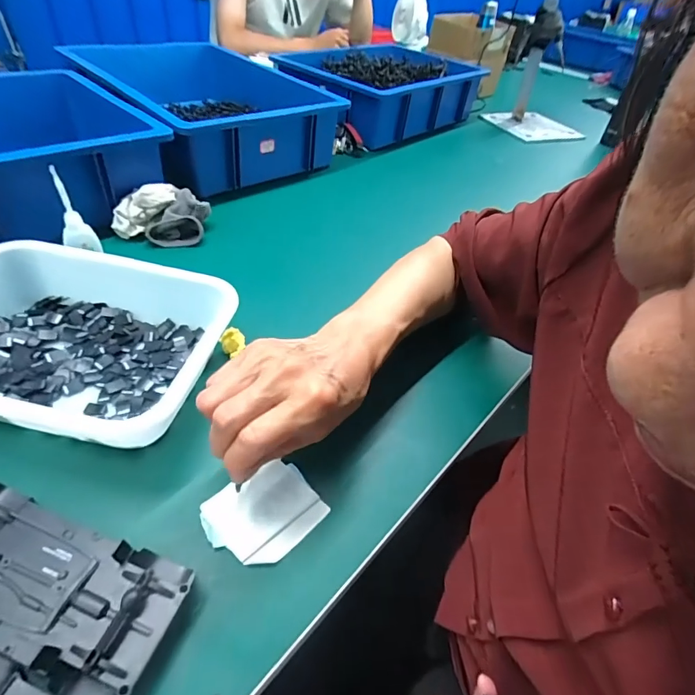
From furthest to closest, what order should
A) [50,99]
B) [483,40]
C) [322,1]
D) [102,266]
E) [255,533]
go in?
[322,1], [483,40], [50,99], [102,266], [255,533]

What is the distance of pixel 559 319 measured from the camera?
30.6 centimetres

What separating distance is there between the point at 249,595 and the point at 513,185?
1.081 m

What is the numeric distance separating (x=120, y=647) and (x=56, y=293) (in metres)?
0.340

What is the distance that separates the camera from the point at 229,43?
1267 millimetres

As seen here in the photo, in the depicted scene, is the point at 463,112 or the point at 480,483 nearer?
the point at 480,483

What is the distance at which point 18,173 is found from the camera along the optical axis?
0.441 metres

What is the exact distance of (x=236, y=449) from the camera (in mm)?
267

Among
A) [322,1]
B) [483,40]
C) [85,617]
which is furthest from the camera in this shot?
[322,1]

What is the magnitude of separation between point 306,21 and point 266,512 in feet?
5.638

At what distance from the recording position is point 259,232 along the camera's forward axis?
0.715 meters

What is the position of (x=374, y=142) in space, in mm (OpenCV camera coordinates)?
(57, -433, 909)

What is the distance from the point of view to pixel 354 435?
370 mm

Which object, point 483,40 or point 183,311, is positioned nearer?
point 183,311

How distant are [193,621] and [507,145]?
1108 millimetres

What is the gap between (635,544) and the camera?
24.5 centimetres

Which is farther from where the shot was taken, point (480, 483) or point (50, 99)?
point (50, 99)

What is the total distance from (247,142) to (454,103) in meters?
0.579

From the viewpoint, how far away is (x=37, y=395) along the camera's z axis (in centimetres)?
35.9

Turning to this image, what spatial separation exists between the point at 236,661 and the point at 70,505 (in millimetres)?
161

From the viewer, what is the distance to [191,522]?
1.002 feet

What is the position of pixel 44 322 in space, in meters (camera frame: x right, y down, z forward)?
(-0.293, -0.024, 0.416)

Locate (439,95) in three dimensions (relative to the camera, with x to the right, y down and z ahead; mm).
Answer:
(197, -536, 916)
